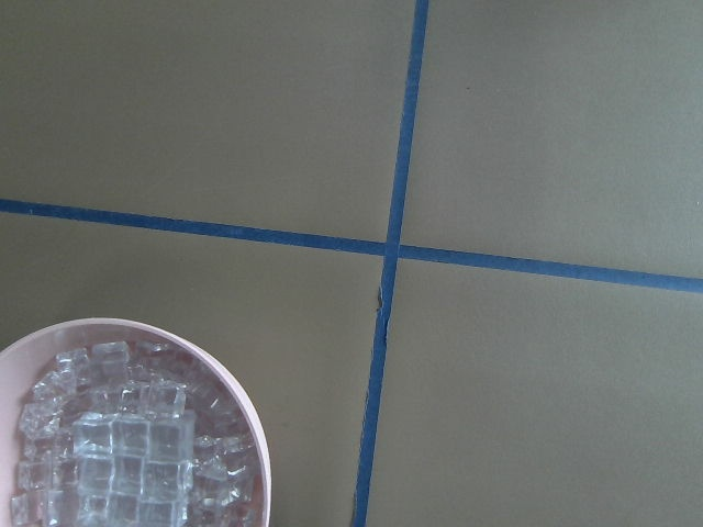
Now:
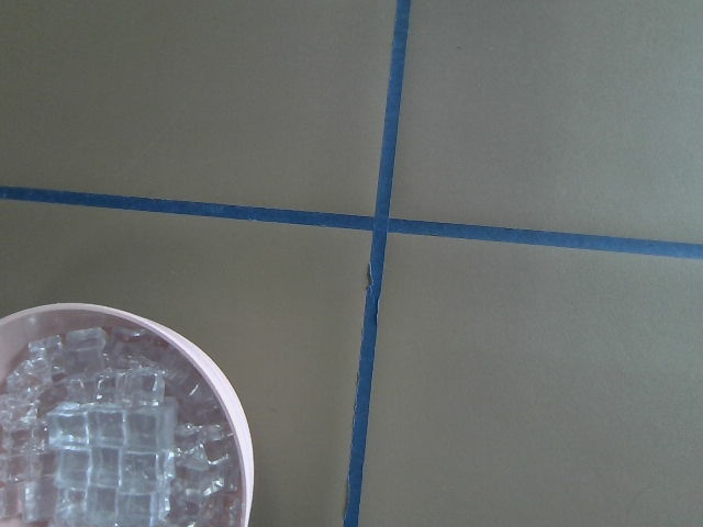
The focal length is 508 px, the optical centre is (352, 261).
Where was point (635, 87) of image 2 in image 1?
[630, 130]
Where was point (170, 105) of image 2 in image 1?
[195, 132]
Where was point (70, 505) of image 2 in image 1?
[91, 512]
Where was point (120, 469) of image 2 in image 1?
[142, 478]
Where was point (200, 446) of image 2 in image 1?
[216, 457]
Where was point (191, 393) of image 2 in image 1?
[211, 406]
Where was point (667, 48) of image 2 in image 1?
[660, 96]
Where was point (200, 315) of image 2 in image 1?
[217, 332]
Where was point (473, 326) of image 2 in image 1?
[477, 349]
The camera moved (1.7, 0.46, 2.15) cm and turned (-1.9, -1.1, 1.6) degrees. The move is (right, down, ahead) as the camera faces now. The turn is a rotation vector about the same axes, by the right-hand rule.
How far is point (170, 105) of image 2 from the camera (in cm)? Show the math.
Same point in image 1: (195, 132)
Lens distortion: small
Corrected for the turn = (195, 132) rotated by (1.9, 1.1, -1.6) degrees = (201, 119)
Disparity in x = 201 - 170 = 31 px
Pixels from centre = 201 - 352 = -151 px
Depth = (focal length * move right - pixels from centre * move ahead) / disparity = (508 * 1.7 - (-151) * 2.15) / 31 = (863.6 - (-324.65)) / 31 = 1188.25 / 31 = 38.3 cm
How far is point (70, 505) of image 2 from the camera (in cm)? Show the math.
Same point in image 1: (91, 512)
Lens distortion: small
Corrected for the turn = (91, 512) rotated by (1.9, 1.1, -1.6) degrees = (114, 496)
Disparity in x = 114 - 70 = 44 px
Pixels from centre = 114 - 352 = -238 px
Depth = (focal length * move right - pixels from centre * move ahead) / disparity = (508 * 1.7 - (-238) * 2.15) / 44 = (863.6 - (-511.7)) / 44 = 1375.3 / 44 = 31.3 cm
